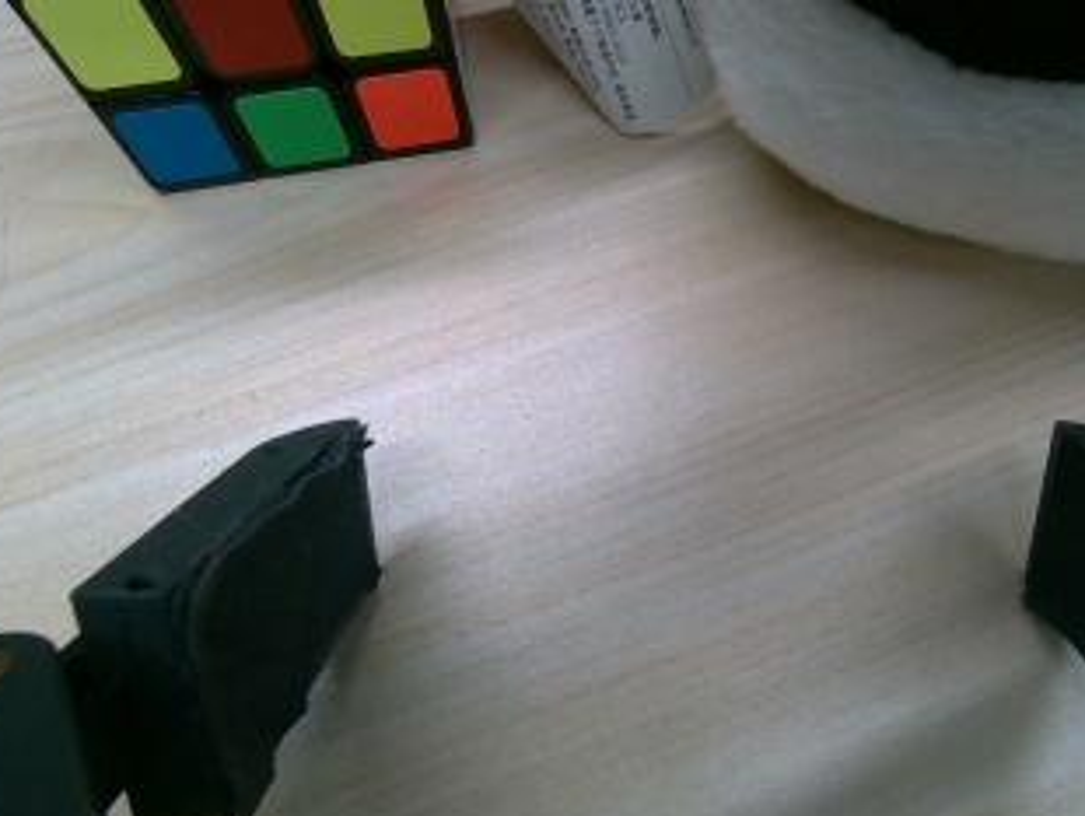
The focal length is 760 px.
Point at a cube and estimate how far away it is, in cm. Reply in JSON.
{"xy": [253, 82], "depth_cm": 11.5}
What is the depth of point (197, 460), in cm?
10.9
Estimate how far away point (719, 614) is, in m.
0.098
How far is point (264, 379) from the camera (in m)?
0.114
